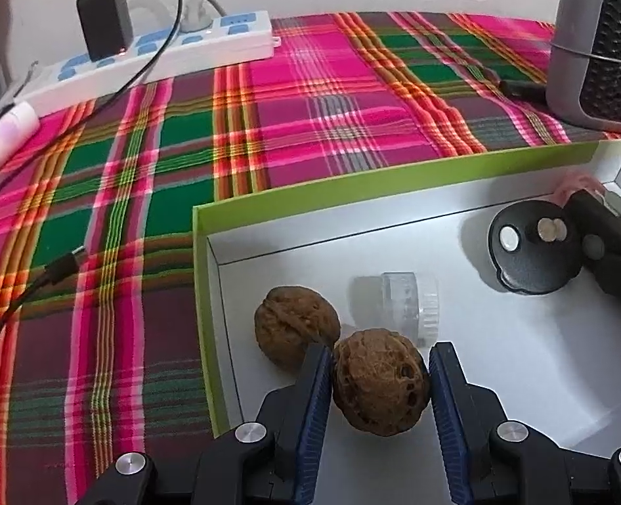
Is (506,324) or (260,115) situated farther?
(260,115)

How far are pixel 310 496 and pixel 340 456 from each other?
0.048 m

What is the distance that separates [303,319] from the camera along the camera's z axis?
0.428ft

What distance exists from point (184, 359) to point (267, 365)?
33 mm

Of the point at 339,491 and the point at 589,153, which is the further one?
the point at 589,153

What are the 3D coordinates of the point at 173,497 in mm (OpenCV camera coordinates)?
(-29, 47, 66)

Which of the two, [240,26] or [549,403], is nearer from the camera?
[549,403]

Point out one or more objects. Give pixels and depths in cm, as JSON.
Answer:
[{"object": "brown walnut", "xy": [379, 379], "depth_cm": 10.2}, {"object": "black charger", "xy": [106, 21], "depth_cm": 27.9}, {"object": "grey fan heater", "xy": [620, 42], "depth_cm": 17.9}, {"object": "white lid", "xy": [409, 297], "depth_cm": 12.9}]

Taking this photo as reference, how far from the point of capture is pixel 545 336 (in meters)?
0.140

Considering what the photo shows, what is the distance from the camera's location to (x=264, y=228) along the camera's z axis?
163 mm

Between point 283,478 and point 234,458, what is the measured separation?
0.011m

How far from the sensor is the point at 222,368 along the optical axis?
0.127m

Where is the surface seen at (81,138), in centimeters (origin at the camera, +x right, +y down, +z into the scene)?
(-17.6, -8.3, 26.3)

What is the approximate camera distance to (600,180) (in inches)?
7.57

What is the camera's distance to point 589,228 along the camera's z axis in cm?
15.0

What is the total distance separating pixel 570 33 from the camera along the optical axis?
19.3cm

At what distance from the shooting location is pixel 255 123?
0.248 meters

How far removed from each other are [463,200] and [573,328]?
0.253 feet
